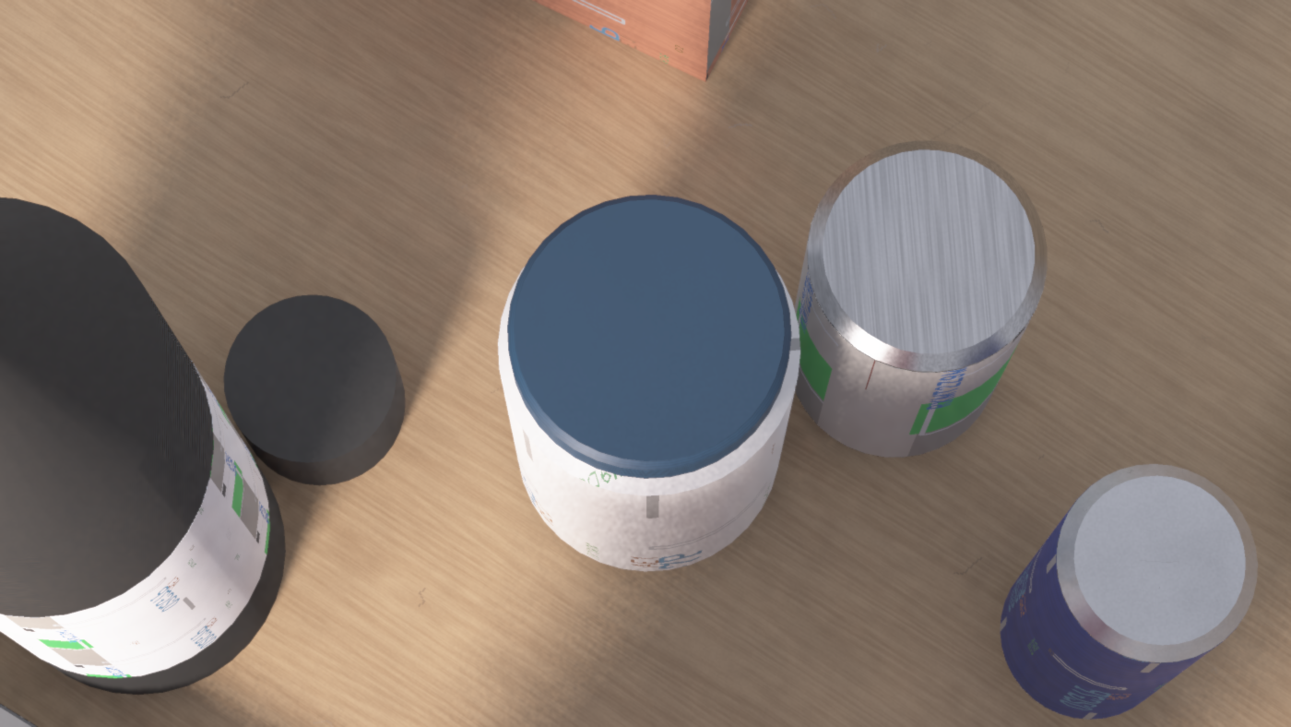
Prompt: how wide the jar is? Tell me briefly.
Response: Somewhere near 8.0 centimetres.

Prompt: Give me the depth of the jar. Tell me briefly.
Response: Roughly 76.4 centimetres.

